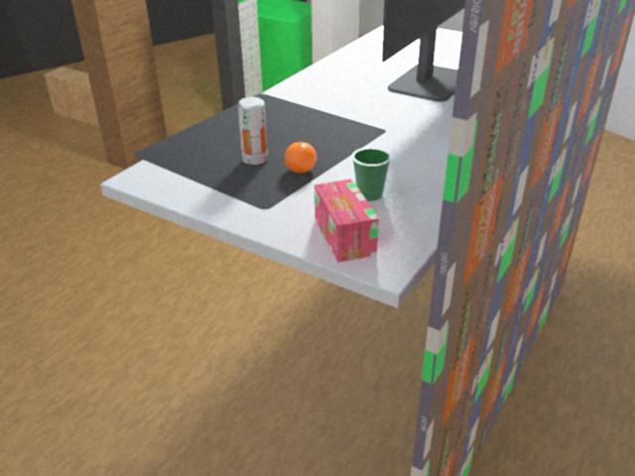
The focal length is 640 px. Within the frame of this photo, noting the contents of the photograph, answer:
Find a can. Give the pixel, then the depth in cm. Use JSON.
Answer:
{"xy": [253, 131], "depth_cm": 130.8}

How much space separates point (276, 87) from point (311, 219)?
651 mm

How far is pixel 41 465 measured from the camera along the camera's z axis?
1.755m

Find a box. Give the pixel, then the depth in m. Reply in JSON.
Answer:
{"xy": [345, 220], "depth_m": 1.044}

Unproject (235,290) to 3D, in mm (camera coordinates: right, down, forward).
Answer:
(-300, 191, 2363)

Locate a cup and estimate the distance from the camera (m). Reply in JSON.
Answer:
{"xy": [371, 174], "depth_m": 1.193}

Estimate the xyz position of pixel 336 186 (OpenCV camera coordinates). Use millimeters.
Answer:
(34, -90, 1133)

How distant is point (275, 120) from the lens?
154.3cm

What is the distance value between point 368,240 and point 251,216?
24.8 centimetres

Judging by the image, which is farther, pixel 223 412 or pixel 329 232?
pixel 223 412

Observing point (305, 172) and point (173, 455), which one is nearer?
point (305, 172)

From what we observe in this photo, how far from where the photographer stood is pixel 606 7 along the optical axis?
4.535ft

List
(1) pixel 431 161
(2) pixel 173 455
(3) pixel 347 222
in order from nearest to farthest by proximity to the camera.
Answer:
(3) pixel 347 222 → (1) pixel 431 161 → (2) pixel 173 455

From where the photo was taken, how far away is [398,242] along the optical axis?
3.681ft

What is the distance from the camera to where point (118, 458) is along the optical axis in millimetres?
1771

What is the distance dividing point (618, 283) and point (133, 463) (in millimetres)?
1780

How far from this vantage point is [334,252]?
1083 mm

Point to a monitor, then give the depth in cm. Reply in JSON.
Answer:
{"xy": [407, 30], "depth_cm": 148.4}

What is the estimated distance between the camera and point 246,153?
134.1cm

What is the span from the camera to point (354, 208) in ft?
3.521

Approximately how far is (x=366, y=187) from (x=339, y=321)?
3.511 feet
